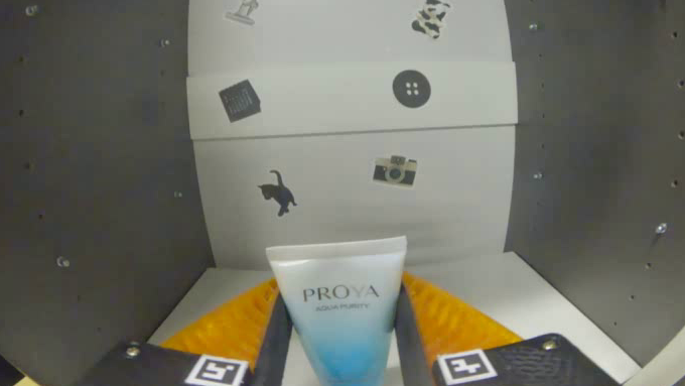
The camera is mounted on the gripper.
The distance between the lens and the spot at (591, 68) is 176 mm.
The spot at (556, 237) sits 255 mm from the camera.
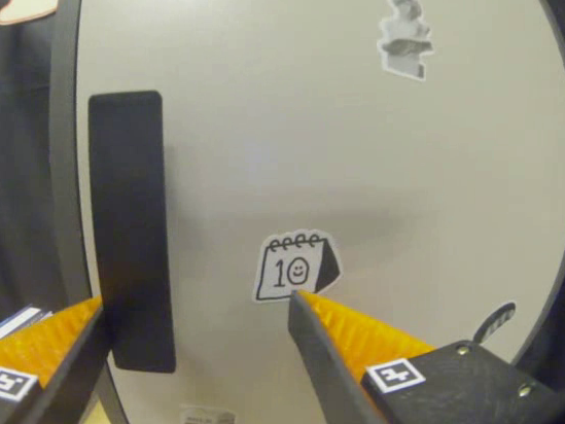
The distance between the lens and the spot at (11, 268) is 560 mm.
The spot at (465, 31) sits 159 mm from the camera.
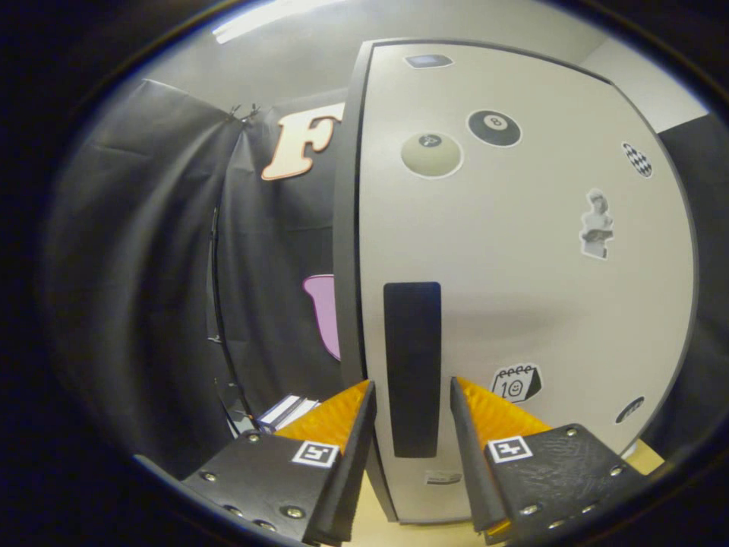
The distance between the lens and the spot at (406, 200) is 151 mm.
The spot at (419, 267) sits 147 mm from the camera.
